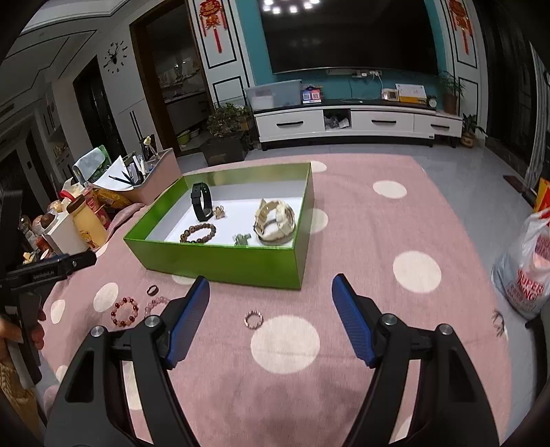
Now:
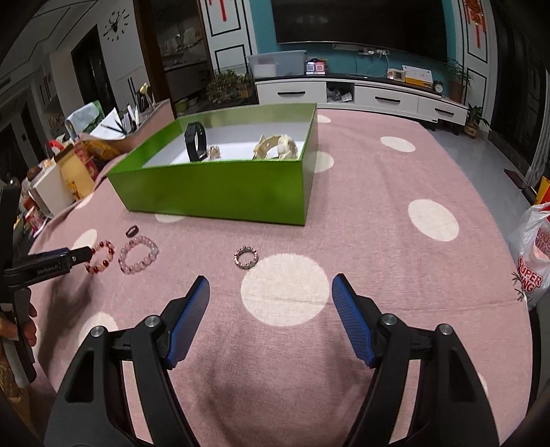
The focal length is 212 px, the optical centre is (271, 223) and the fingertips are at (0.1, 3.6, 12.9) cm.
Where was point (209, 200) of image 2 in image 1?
[220, 270]
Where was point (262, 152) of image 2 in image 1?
[262, 216]
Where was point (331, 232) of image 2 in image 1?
[323, 295]
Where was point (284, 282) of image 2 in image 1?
[284, 340]
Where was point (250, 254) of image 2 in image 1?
[256, 317]
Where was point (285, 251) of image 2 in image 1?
[285, 313]
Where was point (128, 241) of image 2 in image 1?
[151, 300]
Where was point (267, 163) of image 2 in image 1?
[266, 250]
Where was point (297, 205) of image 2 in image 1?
[293, 274]
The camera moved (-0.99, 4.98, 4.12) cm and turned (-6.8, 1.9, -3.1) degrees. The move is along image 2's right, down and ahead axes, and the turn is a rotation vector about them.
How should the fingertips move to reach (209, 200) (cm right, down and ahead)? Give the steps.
Same point in image 1: (220, 270)
Lens distortion: too large to triangulate
Estimated depth ~ 21.8 cm
Right of the camera ~ -6.6 cm
Down from the camera ~ -2.4 cm
From the fingertips = (right, down, depth) - fingertips = (-6.6, -2.4, 21.8) - (0.1, 3.6, 12.9) = (-6.7, -6.0, 8.9) cm
If I closed now, would that point be between the fingertips? no
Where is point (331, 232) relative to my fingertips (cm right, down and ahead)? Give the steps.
Same point in image 1: (323, 295)
Lens distortion: too large to triangulate
Estimated depth ~ 20.3 cm
Right of the camera ~ 5.9 cm
Down from the camera ~ 0.9 cm
From the fingertips = (right, down, depth) - fingertips = (5.9, 0.9, 20.3) - (0.1, 3.6, 12.9) = (5.8, -2.7, 7.4) cm
If I closed now, would that point be between the fingertips? no
